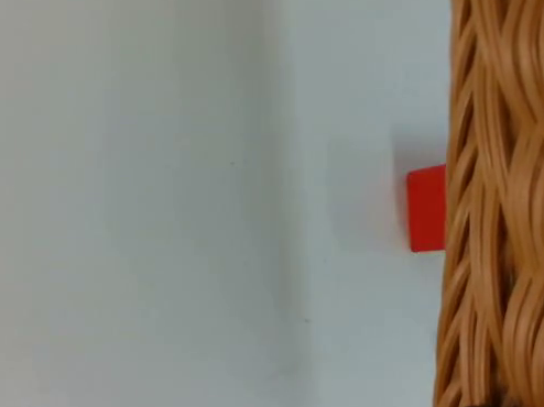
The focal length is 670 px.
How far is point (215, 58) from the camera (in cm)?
34.3
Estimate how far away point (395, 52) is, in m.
0.404
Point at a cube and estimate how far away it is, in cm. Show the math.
Position in the image: (426, 208)
Edges: (426, 167), (426, 251)
Apparent span = 251 − 167 = 84 px
Actual span ≈ 4.9 cm
Distance = focal length × actual span ÷ apparent span = 670 × 4.9 ÷ 84 = 39.1 cm
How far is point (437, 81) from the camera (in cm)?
42.2
